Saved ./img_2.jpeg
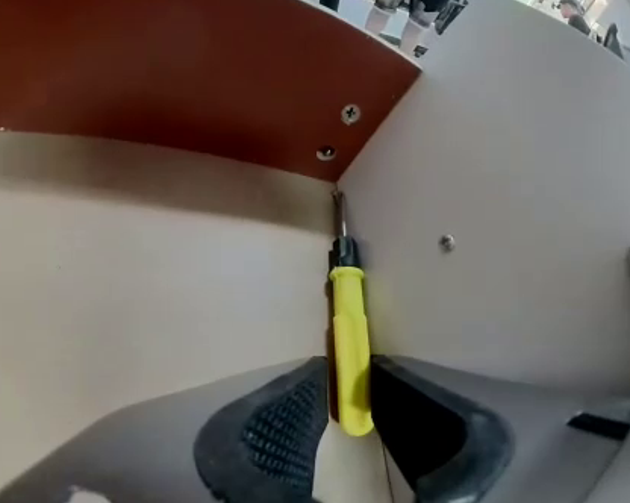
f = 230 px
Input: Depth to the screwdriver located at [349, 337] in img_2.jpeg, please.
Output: 11.0 cm
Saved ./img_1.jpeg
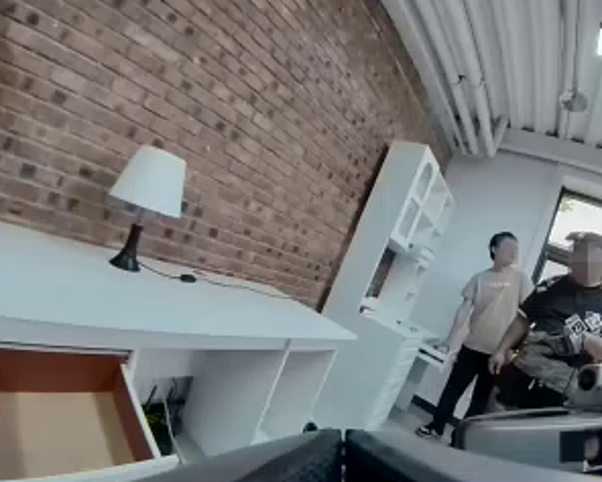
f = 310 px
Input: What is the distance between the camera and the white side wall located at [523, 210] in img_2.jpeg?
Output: 5.6 cm
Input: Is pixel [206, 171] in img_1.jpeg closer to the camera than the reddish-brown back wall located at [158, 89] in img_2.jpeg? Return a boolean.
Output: False
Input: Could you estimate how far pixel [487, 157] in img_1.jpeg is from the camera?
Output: 275.3 cm
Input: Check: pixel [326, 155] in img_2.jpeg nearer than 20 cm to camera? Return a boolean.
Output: True
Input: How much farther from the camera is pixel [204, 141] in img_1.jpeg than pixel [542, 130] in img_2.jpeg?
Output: 116.0 cm
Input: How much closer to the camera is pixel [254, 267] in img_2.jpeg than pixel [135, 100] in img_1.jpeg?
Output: 86.8 cm
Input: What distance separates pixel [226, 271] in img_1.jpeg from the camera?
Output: 146.0 cm
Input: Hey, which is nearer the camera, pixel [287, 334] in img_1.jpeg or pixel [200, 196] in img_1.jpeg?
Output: Pixel [287, 334] in img_1.jpeg
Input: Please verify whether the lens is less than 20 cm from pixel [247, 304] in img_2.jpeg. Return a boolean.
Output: True
